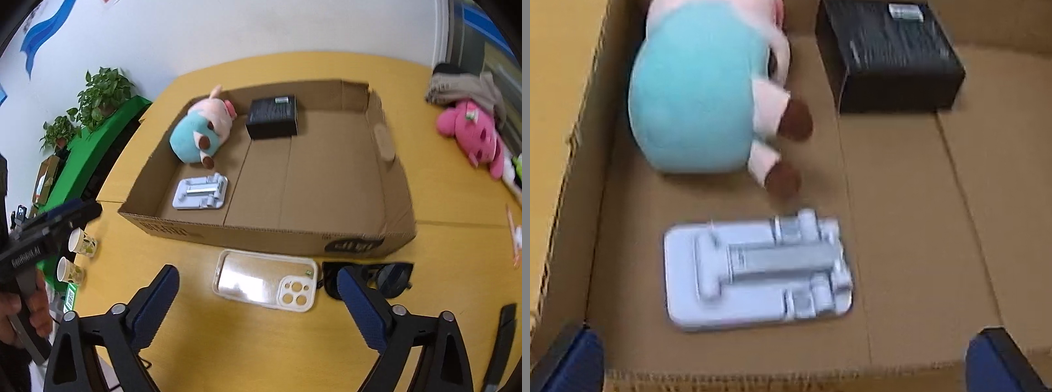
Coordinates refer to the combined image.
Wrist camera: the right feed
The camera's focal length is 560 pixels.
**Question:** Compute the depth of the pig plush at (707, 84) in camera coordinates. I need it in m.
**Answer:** Roughly 0.313 m from the viewpoint.

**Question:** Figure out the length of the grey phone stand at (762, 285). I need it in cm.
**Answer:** I'd say 10.6 cm.

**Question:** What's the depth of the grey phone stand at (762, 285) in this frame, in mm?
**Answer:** It's about 315 mm away.

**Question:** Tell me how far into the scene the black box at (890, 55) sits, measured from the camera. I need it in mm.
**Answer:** Close to 409 mm.

